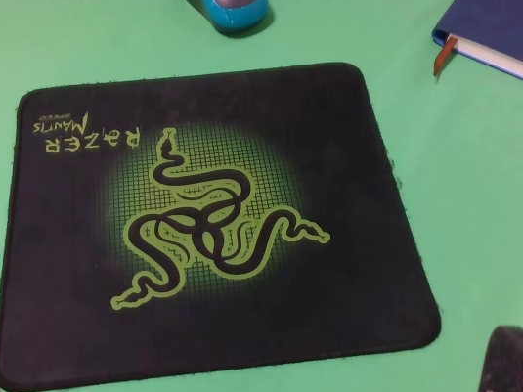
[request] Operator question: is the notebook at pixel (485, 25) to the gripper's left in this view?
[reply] nope
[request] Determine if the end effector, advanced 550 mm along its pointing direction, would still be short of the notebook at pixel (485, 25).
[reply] nope
